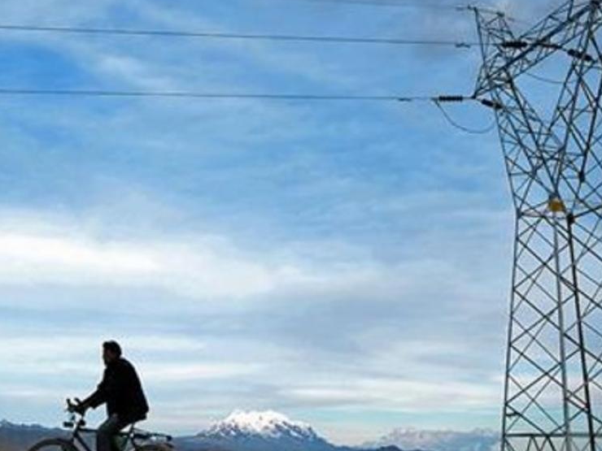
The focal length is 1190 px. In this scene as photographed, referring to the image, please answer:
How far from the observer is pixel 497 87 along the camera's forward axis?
151 ft

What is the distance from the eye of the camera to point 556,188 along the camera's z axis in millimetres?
42429

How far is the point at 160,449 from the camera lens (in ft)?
58.6

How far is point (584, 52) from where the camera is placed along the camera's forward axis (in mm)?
43577

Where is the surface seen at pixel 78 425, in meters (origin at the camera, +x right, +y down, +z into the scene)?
(-3.36, 3.02, 17.86)

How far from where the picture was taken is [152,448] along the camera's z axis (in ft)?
58.8

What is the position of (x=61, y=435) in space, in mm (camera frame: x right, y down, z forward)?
(-3963, 3473, 19563)

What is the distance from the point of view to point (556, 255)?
41.4m

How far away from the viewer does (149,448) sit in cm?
1790

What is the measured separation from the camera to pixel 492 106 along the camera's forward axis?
150 ft

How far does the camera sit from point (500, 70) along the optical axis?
45.9 meters

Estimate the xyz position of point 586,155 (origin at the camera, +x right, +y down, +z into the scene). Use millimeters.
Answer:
(10099, -2482, 42624)
